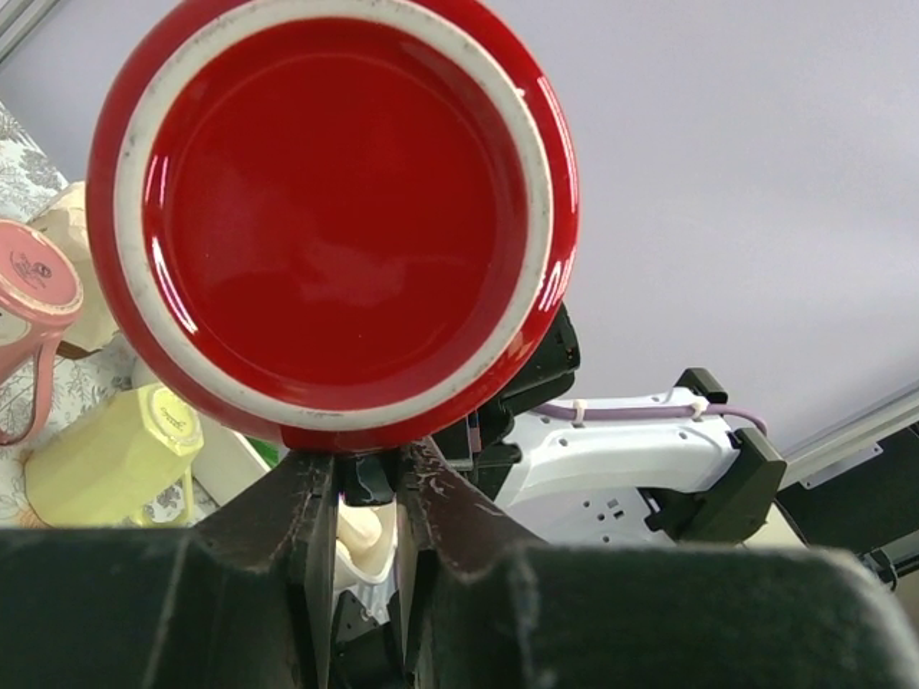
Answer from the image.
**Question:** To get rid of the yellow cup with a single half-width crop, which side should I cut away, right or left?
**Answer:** Left

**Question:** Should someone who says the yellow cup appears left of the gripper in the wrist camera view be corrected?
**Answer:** No

